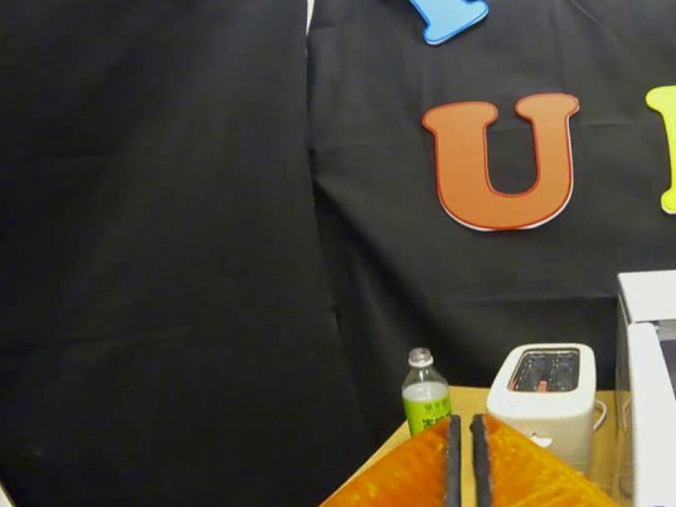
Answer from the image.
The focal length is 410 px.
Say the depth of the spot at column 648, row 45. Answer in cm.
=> That's 51.6 centimeters.
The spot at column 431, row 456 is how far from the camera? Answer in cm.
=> Roughly 11.1 centimeters.
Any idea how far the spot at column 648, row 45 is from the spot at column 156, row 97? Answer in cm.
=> approx 95.7 centimeters
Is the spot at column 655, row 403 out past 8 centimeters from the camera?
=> Yes.
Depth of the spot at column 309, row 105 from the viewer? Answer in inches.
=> It's about 33.4 inches away.
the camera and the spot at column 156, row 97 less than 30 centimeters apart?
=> No.
